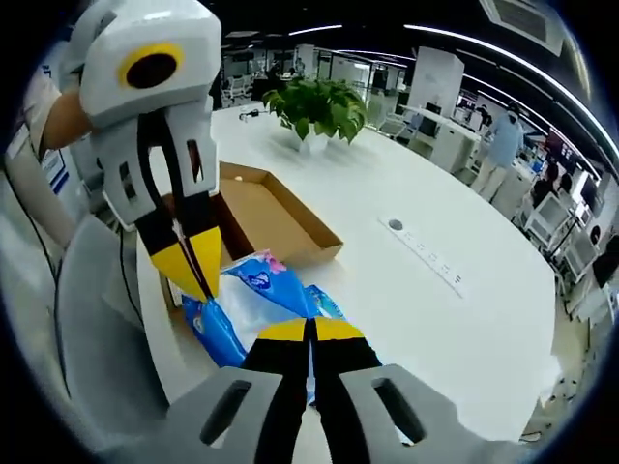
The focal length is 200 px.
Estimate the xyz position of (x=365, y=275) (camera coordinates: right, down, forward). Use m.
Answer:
(0.104, 0.089, 0.374)

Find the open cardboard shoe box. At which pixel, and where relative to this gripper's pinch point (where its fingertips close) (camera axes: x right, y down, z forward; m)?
[266, 208], offset (-0.107, -0.098, 0.305)

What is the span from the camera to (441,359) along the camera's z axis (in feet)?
0.806

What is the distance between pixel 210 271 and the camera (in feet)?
0.375

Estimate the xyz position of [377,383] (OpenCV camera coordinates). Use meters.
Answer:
(0.022, 0.051, 0.050)

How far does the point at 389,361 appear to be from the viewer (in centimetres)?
25.5

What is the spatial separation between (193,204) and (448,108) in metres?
5.809

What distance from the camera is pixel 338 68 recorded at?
186.39 inches

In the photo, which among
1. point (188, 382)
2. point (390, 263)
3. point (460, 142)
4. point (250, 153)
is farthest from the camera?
point (460, 142)

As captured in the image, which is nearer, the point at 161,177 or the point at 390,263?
the point at 390,263

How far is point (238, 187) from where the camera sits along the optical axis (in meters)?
0.446

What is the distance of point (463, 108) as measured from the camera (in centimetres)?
348.3

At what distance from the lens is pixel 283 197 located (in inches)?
18.77

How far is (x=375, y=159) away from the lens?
2.504ft

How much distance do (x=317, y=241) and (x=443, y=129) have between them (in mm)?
2994

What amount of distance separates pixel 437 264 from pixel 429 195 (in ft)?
1.007

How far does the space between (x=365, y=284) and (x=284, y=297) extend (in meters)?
0.259

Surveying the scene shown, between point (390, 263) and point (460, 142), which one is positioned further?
point (460, 142)
